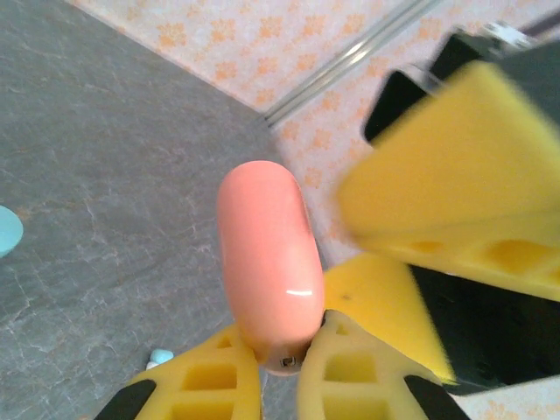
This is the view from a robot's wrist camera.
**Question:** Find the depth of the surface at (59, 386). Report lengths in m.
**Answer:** 0.25 m

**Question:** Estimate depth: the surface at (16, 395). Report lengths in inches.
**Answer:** 9 in

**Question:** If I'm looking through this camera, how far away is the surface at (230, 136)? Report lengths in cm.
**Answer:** 66 cm

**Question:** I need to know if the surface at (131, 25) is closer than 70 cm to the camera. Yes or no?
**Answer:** yes

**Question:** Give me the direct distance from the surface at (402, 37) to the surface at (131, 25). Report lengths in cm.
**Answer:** 55 cm

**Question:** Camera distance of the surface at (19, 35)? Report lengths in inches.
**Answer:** 15 in

